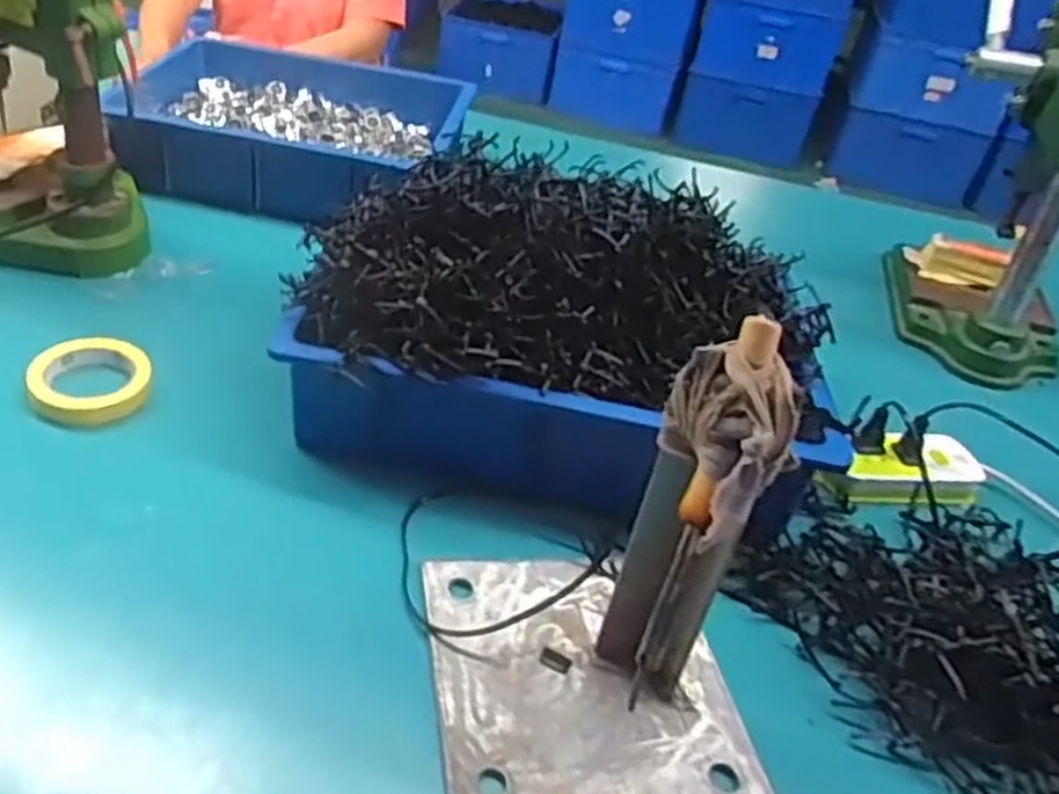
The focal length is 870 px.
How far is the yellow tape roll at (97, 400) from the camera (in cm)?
78.6
